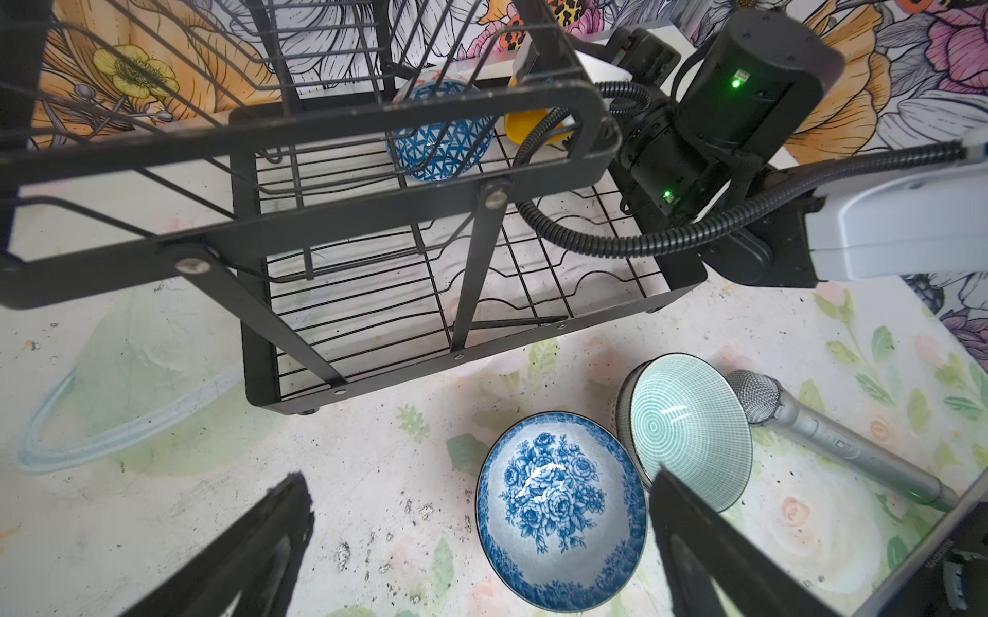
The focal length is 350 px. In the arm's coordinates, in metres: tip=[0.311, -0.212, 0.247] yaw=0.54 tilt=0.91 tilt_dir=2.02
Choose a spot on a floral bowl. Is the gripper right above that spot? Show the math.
Floral bowl: at (561, 495)
Where the gripper would land: (447, 481)
Error right in the picture ≈ 0.092 m
Error up in the picture ≈ -0.010 m
Picture right, in the arm's axes = (cos(yaw), sin(yaw)) = (cos(0.54), sin(0.54)) = (0.858, 0.514)
Picture up, in the arm's axes = (-sin(yaw), cos(yaw)) = (-0.514, 0.858)
Move = error right * picture right + error up * picture up = 0.092 * (0.858, 0.514) + (-0.010) * (-0.514, 0.858) = (0.084, 0.039) m
Goal = tip + move = (0.311, -0.212) + (0.084, 0.039) = (0.395, -0.173) m
Length of the move = sqrt(0.084^2 + 0.039^2) = 0.093 m
Lined up (within 0.02 m)? 0.093 >= 0.02, so no
